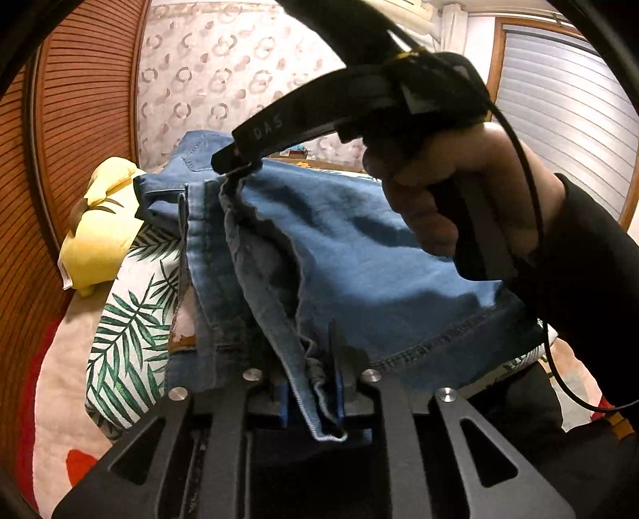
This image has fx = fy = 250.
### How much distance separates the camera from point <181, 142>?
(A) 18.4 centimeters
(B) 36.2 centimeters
(B)

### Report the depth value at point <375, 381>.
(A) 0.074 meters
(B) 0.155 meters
(A)

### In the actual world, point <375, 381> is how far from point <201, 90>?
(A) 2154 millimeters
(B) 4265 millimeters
(A)

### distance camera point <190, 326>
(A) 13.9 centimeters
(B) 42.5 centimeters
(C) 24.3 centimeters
(A)

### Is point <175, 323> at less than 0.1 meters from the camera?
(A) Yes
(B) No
(B)

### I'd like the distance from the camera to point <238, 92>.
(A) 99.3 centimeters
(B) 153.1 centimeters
(B)

